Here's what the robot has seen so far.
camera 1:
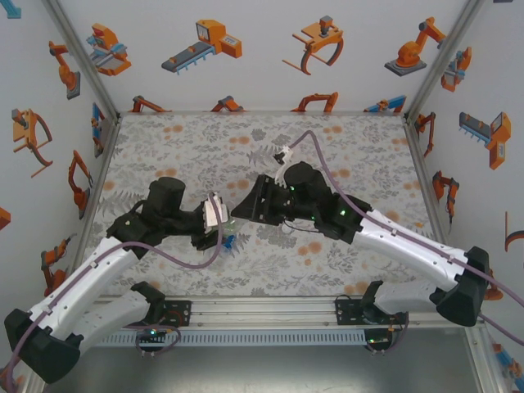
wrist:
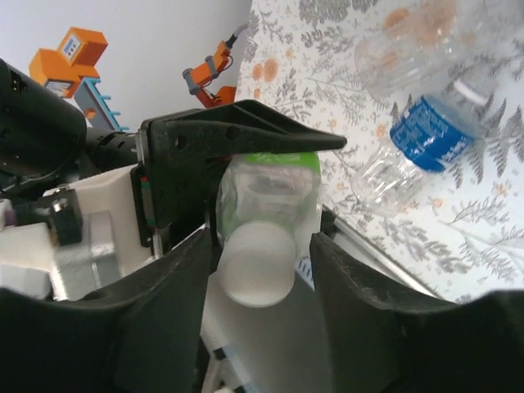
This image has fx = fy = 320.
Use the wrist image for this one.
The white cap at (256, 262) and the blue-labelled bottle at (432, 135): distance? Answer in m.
0.229m or so.
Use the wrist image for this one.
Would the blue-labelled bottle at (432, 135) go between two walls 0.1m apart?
Yes.
